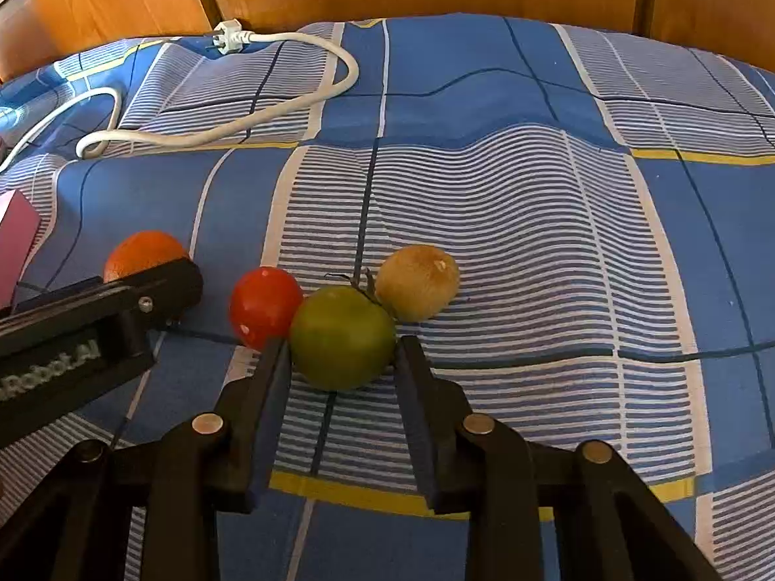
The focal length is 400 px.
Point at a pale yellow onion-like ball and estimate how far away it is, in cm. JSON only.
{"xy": [417, 279], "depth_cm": 12.4}
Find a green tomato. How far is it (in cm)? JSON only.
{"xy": [341, 336], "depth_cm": 11.2}
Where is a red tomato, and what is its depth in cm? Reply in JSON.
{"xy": [268, 295], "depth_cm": 12.9}
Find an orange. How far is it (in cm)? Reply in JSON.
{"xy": [144, 250], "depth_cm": 14.3}
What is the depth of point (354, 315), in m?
0.114
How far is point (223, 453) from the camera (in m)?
0.070
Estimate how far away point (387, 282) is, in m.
0.129
